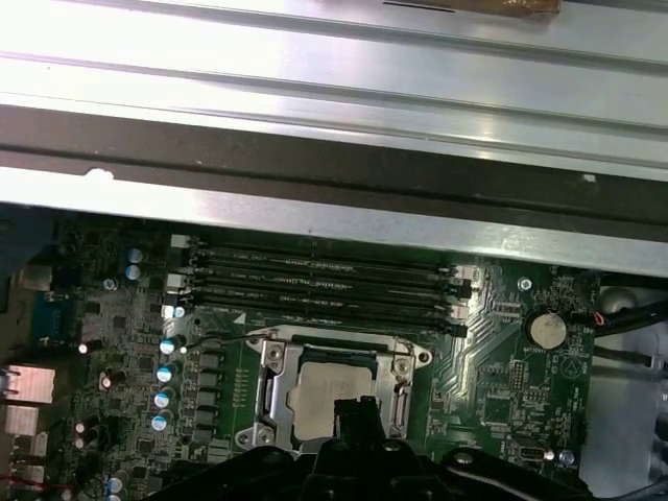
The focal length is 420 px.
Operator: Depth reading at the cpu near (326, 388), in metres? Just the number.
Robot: 0.220
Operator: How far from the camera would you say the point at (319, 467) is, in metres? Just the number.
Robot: 0.100
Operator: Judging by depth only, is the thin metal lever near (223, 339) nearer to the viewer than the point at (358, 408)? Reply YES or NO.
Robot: NO.
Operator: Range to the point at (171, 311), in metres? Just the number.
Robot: 0.224
